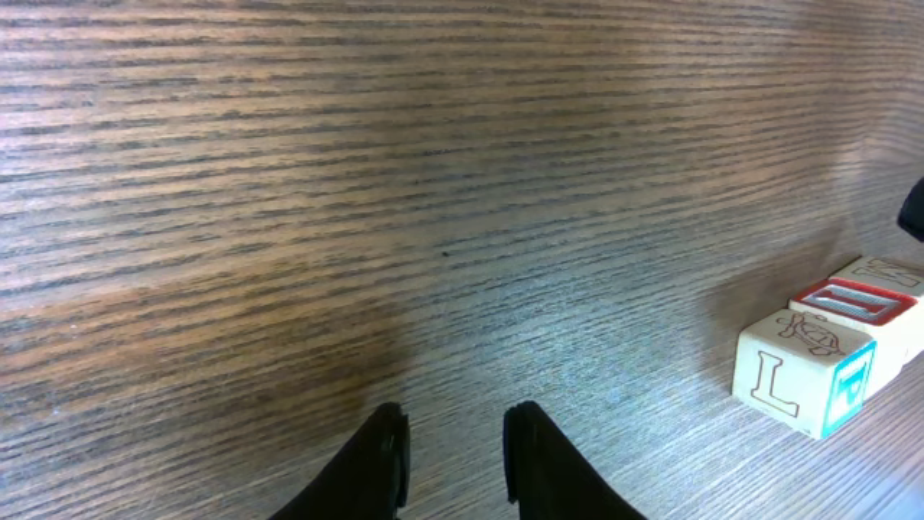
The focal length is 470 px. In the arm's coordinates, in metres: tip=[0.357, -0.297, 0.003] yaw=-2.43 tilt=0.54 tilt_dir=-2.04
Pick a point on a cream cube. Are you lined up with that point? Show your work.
Cream cube: pixel (803, 361)
Spot straight below the gripper: (426, 392)
Error right in the image ≈ 0.126 m
Error up in the image ≈ -0.013 m, ignoring height (the point only appears above the landing spot because of the viewpoint)
Image right, in the arm's axes = (cos(yaw), sin(yaw)) = (cos(-2.43), sin(-2.43)) = (-0.757, -0.653)
Image up, in the arm's axes = (-sin(yaw), cos(yaw)) = (0.653, -0.757)
Move = error right * image right + error up * image up = 0.126 * (-0.757, -0.653) + (-0.013) * (0.653, -0.757) = (-0.104, -0.072) m
New position = tip + move = (0.357, -0.297) + (-0.104, -0.072) = (0.253, -0.369) m
Length of the move = sqrt((-0.104)^2 + (-0.072)^2) = 0.126 m
Lined up (within 0.02 m)? 0.126 >= 0.02, so no
